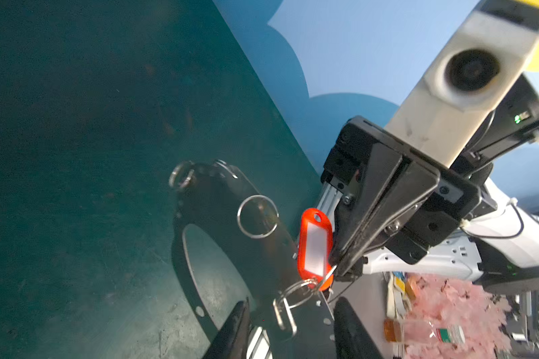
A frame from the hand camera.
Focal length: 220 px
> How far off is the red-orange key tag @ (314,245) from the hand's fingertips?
4.7 centimetres.
